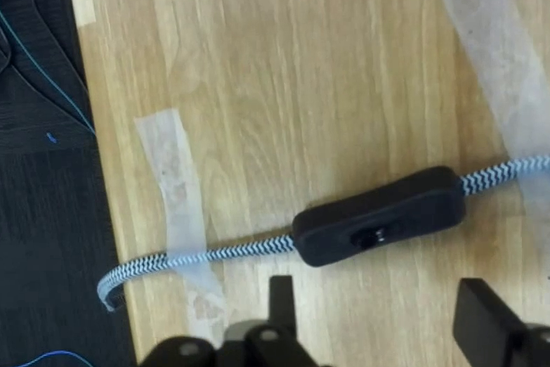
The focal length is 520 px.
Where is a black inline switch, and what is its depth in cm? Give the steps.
Position in the image: (412, 208)
Edge pixels: (294, 242), (462, 190)
Size in the image = √((462 − 294)² + (242 − 190)²) = 176 px
Actual size ≈ 5.6 cm
Distance from the camera = focal length × actual size ÷ size in the image = 520 × 5.6 ÷ 176 = 16.5 cm
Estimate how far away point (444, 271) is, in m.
0.187
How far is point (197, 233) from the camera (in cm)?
20.6
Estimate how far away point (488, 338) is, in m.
0.142
